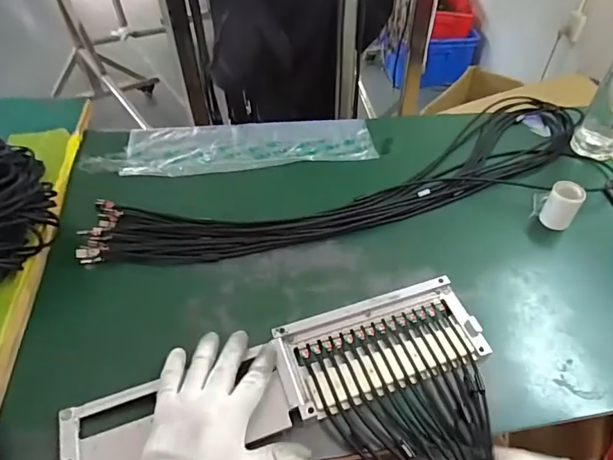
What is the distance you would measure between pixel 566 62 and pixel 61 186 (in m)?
1.706

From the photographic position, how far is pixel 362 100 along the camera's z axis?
173.9 centimetres

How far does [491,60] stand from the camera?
2.157 m

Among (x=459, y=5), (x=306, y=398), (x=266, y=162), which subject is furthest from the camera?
(x=459, y=5)

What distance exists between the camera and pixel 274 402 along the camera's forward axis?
409 mm

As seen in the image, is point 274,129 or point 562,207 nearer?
point 562,207

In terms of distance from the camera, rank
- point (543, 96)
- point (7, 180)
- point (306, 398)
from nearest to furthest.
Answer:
point (306, 398) → point (7, 180) → point (543, 96)

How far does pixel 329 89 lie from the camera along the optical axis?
88.3 cm

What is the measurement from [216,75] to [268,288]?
0.571 m

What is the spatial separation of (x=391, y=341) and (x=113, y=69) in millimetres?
2004

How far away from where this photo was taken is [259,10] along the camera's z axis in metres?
0.794

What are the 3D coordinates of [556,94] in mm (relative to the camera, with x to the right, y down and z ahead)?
(824, -442, 1465)

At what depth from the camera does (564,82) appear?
1.483 meters

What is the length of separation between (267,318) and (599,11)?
1.625 metres

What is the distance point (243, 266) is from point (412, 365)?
0.221 meters

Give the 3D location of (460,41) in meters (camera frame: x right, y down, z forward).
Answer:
(0.741, -0.888, 2.187)

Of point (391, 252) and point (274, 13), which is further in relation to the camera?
point (274, 13)

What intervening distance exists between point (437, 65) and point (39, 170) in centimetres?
195.7

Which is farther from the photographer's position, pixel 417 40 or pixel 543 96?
pixel 543 96

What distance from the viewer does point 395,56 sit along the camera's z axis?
121.6 cm

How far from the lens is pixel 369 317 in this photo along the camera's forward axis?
1.561 feet

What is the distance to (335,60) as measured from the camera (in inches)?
33.37

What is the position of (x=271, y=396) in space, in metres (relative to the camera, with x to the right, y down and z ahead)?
(-0.031, 0.153, 0.413)
